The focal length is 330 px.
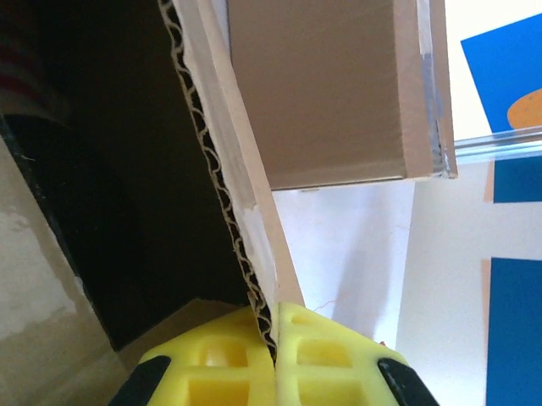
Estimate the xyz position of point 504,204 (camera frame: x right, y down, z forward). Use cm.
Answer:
(45.3, 0.2, 63.5)

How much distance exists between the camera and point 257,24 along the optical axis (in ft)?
0.997

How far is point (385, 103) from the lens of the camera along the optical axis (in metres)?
0.229

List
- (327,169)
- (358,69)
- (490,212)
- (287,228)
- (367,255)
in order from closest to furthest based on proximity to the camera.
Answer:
(358,69), (327,169), (287,228), (367,255), (490,212)

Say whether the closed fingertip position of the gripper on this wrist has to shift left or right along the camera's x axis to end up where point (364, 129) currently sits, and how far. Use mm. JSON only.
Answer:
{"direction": "right", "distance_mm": 68}

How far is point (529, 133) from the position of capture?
63.2cm

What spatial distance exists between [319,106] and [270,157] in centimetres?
6.6

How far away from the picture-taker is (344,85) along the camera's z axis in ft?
0.819

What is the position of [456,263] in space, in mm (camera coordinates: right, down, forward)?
(364, 117, 641)

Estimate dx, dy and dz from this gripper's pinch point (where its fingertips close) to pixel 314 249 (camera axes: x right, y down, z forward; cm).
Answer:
(5.6, 2.4, 32.5)

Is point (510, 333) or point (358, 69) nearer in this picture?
point (358, 69)

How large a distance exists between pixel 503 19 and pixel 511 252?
38.7 cm

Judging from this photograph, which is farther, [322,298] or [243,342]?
[322,298]

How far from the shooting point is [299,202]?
0.400m

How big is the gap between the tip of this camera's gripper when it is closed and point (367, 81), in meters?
0.200

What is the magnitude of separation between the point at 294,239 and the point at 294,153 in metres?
0.134

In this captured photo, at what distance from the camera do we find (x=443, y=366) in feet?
1.907

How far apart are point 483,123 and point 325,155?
55.4cm

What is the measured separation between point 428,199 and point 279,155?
1.824 ft

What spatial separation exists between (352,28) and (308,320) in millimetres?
230

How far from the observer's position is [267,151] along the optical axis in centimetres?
30.7

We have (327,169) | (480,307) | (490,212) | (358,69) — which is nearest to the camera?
(358,69)

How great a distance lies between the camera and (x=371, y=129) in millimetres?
238

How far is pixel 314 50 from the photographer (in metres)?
0.265

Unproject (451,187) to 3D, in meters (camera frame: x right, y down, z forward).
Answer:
(0.394, -0.034, 0.714)

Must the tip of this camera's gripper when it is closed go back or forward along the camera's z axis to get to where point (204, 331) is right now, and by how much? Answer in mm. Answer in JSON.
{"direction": "back", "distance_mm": 19}

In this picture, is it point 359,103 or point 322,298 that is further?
point 322,298
